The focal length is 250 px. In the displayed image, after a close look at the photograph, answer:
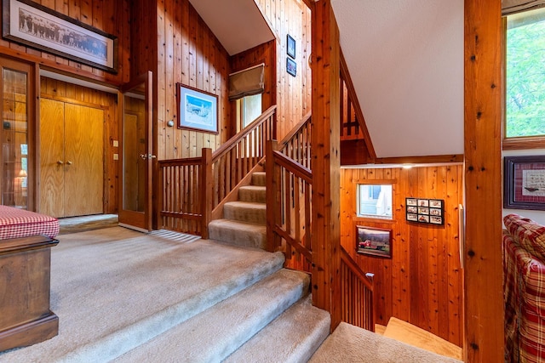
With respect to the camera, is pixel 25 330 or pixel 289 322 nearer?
pixel 25 330

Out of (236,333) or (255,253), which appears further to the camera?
(255,253)

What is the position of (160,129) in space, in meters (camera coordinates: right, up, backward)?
(-1.54, 0.71, -3.50)

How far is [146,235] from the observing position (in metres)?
3.13

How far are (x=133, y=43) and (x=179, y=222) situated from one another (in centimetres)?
281

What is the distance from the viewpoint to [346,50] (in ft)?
6.73

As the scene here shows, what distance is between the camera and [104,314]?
130 cm

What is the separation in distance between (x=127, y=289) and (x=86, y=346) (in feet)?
1.77

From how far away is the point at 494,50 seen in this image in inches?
44.1

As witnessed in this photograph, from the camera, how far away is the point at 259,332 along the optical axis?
1.52 m

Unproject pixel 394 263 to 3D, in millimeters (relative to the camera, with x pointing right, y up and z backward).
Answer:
(2192, -1466, -4570)

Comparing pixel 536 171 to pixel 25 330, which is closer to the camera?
pixel 25 330

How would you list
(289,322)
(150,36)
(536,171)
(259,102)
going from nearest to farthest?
(289,322) → (536,171) → (150,36) → (259,102)

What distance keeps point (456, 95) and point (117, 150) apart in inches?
210

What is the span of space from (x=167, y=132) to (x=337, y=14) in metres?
2.69

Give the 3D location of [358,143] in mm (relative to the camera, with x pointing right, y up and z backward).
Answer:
(1141, 506, -3363)

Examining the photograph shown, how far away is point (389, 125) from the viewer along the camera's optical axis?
103 inches

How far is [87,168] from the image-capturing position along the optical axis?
461 centimetres

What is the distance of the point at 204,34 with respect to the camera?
4.18 m

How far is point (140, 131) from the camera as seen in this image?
11.5ft

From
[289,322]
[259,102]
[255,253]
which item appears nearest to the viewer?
[289,322]

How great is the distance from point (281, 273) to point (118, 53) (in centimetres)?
387

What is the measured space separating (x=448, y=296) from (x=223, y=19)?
18.6 ft
